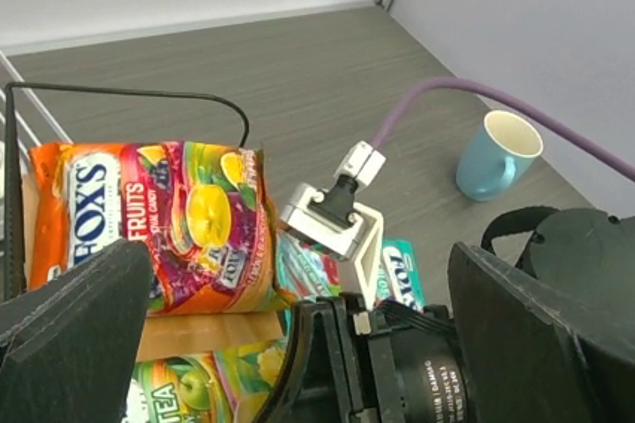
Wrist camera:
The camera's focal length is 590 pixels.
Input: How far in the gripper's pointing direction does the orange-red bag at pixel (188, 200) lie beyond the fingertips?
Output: Approximately 6.1 inches.
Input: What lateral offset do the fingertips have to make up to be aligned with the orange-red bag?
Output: From here, 3.0 inches left.
